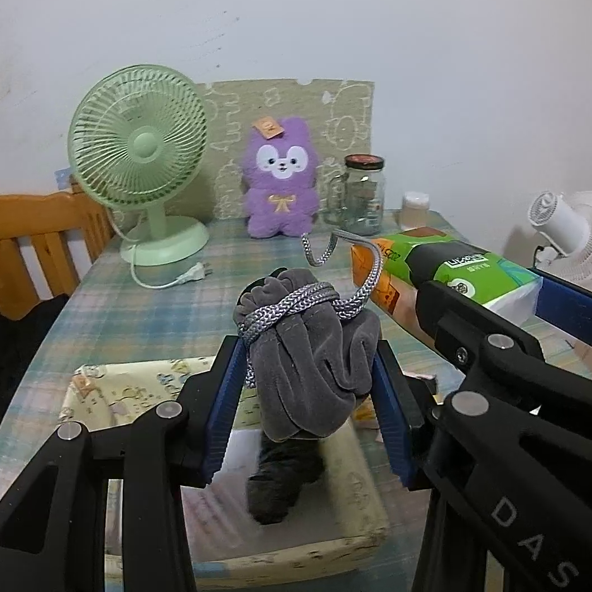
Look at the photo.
If you subtract the horizontal image position of the purple plush from that of the green fan, measured from the left edge, is the result positive? No.
Would the grey velvet drawstring pouch take up more of the picture if it were relocated to the green fan's position? No.
Suppose the green fan is dragged straight away from the purple plush. Which way does it move in the camera's view, left or right? Left.
Making a collage where they overlap and the real depth order is kept, which of the green fan or the grey velvet drawstring pouch goes behind? The green fan.
